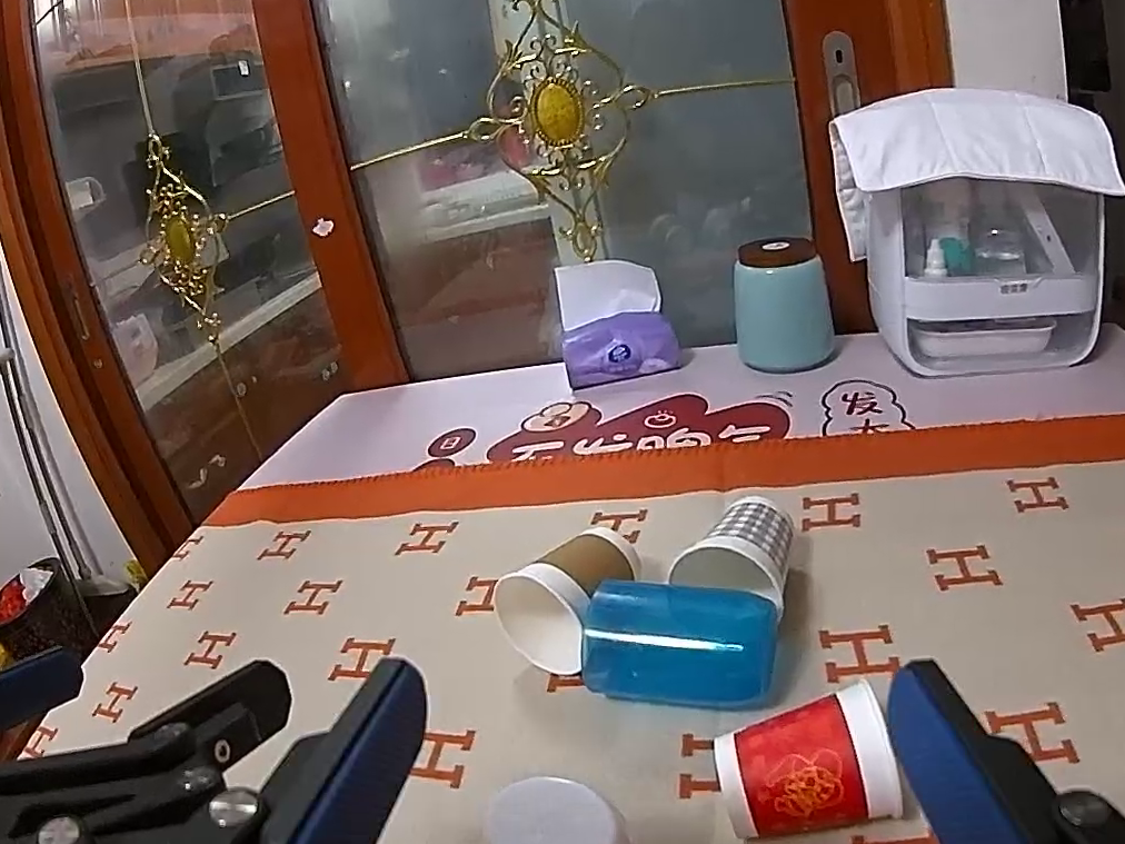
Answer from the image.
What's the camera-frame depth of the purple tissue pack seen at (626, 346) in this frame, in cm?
77.8 cm
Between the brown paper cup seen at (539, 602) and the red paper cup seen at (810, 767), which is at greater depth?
the brown paper cup
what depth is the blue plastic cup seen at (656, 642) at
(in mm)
364 mm
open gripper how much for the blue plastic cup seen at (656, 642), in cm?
6.7 cm
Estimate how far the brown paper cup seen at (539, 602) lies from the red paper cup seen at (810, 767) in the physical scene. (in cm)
20.3 cm
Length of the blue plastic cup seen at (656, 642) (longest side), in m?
0.105 m
